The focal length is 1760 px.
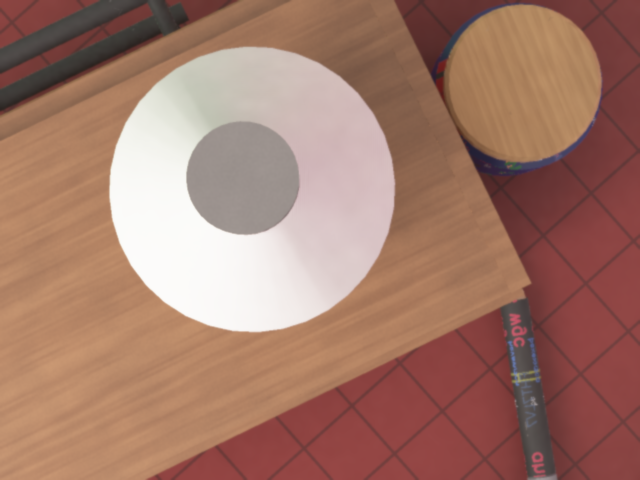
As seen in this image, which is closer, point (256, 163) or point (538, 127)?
point (256, 163)

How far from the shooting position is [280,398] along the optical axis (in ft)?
2.546

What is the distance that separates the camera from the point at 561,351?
3.282 ft

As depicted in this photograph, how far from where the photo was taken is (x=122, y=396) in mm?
776

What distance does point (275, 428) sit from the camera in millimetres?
999

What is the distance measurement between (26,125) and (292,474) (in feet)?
0.993

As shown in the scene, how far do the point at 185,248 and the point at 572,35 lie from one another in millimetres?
440

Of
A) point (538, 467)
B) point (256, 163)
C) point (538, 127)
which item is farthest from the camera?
point (538, 467)

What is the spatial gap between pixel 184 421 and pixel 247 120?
306 mm

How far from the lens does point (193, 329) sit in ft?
2.546

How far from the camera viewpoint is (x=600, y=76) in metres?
0.904

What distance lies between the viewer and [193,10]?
3.283 feet

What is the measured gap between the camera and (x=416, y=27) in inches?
39.42

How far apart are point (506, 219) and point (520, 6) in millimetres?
145

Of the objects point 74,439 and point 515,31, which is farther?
point 515,31

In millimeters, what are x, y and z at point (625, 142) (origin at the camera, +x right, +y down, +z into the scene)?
(173, -55, 1001)

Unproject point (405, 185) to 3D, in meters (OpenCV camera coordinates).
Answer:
(0.038, -0.024, 0.777)
